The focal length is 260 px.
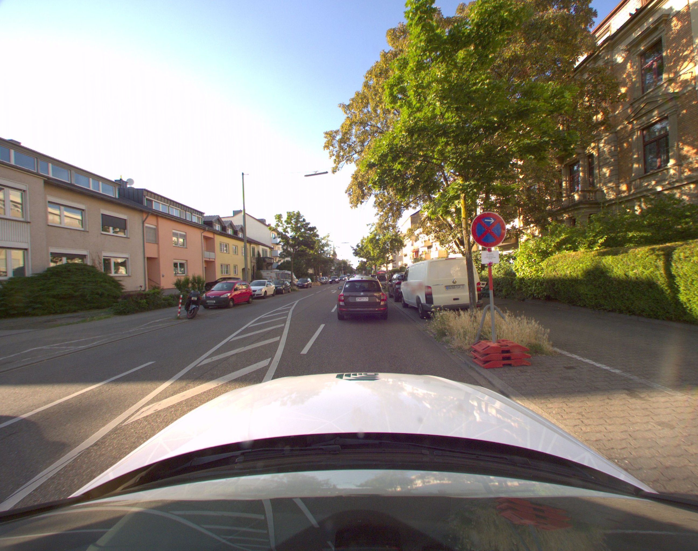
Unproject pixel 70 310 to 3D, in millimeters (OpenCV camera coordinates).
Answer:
(-14820, 1892, 13683)

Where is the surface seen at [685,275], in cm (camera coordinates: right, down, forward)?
(656, 4, 517)

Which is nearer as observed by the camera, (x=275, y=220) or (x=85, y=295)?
(x=85, y=295)

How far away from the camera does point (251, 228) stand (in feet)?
185

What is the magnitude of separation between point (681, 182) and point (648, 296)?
10054 millimetres

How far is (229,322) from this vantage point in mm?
9412

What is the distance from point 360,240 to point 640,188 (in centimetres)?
4588

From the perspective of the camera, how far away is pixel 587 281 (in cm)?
747

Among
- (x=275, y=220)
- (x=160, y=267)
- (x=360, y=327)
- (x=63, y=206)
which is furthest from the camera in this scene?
(x=275, y=220)

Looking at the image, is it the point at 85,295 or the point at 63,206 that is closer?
the point at 85,295

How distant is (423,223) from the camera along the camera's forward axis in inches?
782

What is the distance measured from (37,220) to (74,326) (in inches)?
380

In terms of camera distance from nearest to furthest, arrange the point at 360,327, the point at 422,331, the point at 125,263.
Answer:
the point at 422,331 → the point at 360,327 → the point at 125,263

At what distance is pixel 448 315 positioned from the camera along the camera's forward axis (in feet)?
22.2

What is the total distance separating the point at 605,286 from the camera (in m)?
6.93

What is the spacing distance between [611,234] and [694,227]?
6.87ft

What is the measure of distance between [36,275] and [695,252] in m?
25.1

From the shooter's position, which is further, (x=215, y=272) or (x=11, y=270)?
(x=215, y=272)

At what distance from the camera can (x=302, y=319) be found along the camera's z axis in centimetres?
917

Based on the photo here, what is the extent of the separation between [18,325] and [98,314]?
2.56m

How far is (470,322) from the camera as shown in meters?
5.76

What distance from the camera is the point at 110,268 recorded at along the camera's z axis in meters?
22.7

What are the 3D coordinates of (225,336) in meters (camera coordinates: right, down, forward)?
(-3.47, 1.66, 7.06)
